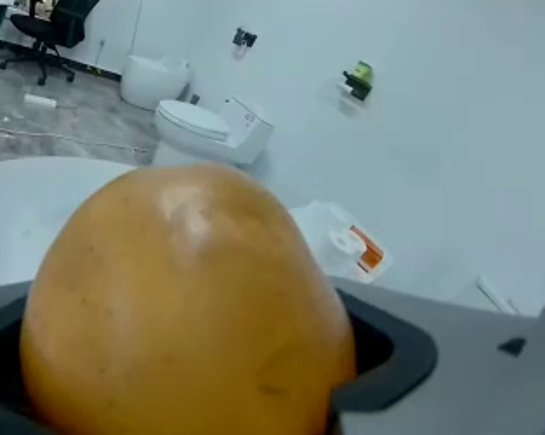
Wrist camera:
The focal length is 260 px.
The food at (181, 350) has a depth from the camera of 0.2 feet.
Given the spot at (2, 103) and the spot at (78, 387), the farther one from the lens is the spot at (2, 103).
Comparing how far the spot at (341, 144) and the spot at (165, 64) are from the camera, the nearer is the spot at (341, 144).
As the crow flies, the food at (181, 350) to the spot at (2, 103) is 6.2 feet.
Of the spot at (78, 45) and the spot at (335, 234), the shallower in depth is the spot at (335, 234).
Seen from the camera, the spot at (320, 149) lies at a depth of 5.3 feet.
